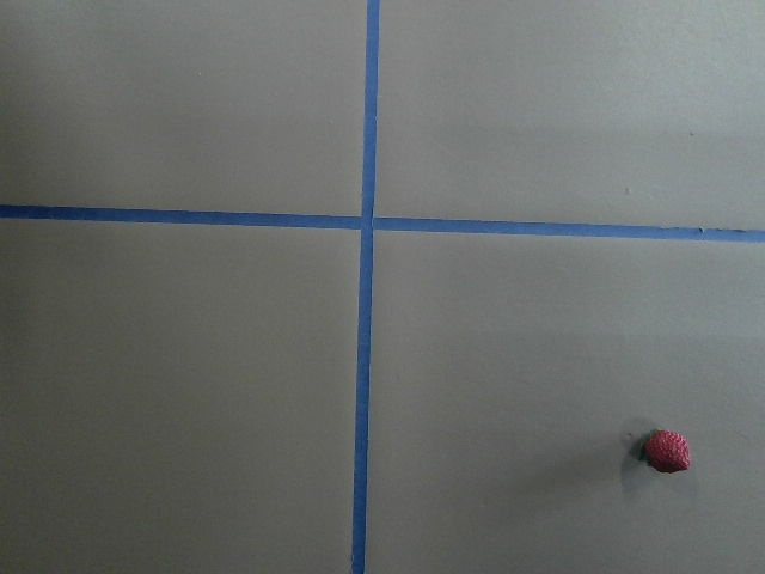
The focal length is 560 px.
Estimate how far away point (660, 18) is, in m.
0.452
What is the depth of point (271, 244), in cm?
42.9
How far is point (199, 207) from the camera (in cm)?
42.8
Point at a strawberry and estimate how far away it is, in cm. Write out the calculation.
Location: (667, 453)
Endpoints: (667, 431), (667, 471)
Size in pixels = 471 - 431 = 40 px
Actual size ≈ 2.9 cm
Distance from the camera = focal length * actual size / size in pixels = 560 * 2.9 / 40 = 40.6 cm
